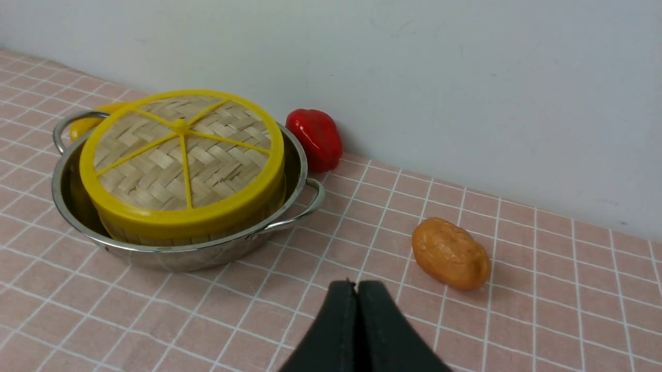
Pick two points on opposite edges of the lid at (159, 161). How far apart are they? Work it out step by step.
Real size: about 21.9 cm
Endpoints: (82, 178), (281, 136)
Size in pixels = sqrt((281 - 82)^2 + (178 - 136)^2) = 203 px
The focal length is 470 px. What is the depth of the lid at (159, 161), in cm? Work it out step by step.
Distance = focal length * real size / size in pixels = 470 * 21.9 / 203 = 50.7 cm
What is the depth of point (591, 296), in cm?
53.0
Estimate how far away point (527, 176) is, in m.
0.640
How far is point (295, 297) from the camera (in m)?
0.501
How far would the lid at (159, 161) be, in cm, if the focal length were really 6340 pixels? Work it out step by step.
Distance = focal length * real size / size in pixels = 6340 * 21.9 / 203 = 684.0 cm
